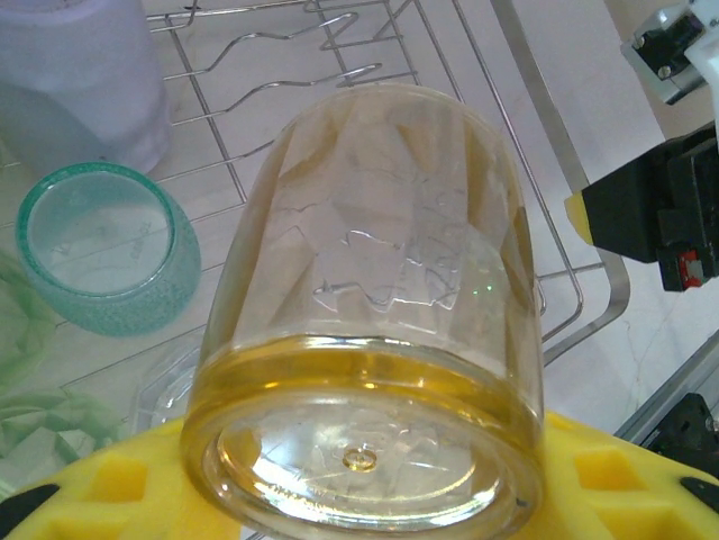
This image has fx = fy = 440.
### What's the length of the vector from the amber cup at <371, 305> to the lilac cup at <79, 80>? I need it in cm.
16 cm.

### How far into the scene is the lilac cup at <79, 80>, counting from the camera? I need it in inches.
6 in.

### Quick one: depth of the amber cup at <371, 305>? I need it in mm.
67 mm.

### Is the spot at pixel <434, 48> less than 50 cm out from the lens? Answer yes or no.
Yes.

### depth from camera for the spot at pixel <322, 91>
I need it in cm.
34 cm.

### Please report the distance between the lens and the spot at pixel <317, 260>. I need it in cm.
7 cm.

